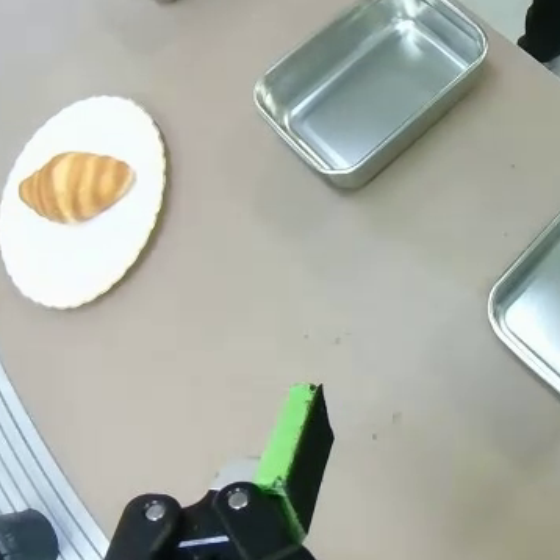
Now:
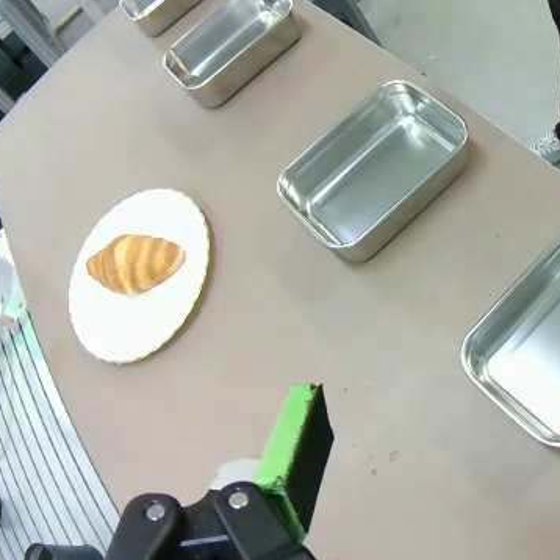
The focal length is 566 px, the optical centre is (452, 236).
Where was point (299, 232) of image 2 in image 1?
[280, 151]
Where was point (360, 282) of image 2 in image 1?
[351, 213]
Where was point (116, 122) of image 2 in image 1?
[53, 19]
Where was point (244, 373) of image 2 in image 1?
[213, 320]
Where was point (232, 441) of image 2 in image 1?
[201, 403]
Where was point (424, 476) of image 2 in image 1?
[433, 442]
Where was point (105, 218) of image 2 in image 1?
[40, 132]
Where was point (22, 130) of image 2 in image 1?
out of view
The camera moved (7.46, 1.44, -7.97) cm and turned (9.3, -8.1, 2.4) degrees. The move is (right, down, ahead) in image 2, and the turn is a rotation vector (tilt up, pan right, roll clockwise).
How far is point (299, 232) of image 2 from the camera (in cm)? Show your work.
In image 1: (280, 151)
Lens distortion: too large to triangulate
Estimated depth ≈ 59.4 cm
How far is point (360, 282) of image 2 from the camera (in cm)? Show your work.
In image 1: (351, 213)
Lens distortion: small
With the camera's turn undone = (351, 213) rotated by (-9.3, 8.1, -2.4) degrees = (433, 308)
Shift in x = 433 - 360 = 73 px
Pixels from centre = 433 - 452 = -19 px
Depth = (focal length * move right - pixels from centre * move ahead) / shift = (566 * 7.46 - (-19) * (-7.97)) / 73 = (4222.36 - 151.43) / 73 = 4070.93 / 73 = 55.8 cm
